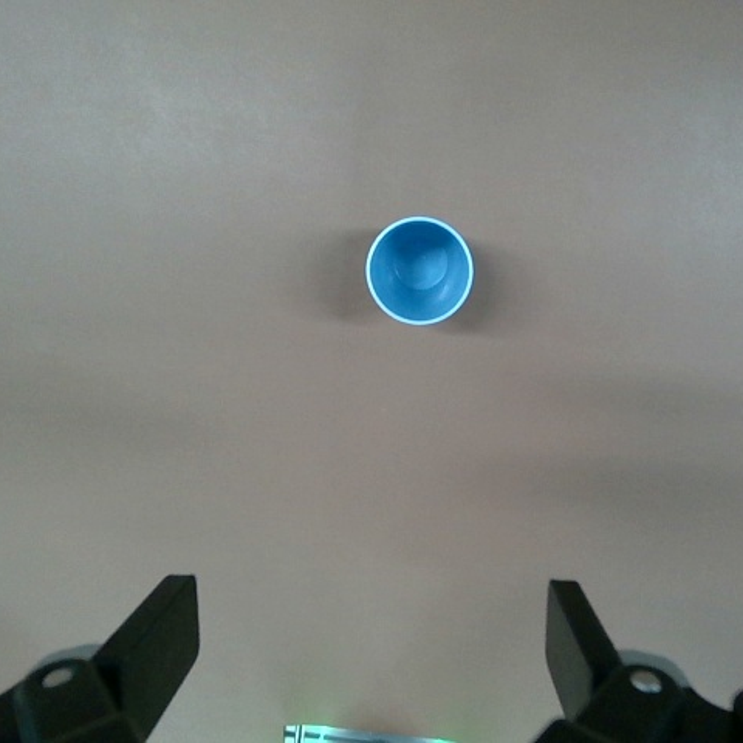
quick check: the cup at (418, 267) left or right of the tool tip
right
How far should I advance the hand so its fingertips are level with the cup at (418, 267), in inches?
15.4 in
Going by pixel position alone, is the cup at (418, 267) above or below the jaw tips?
above
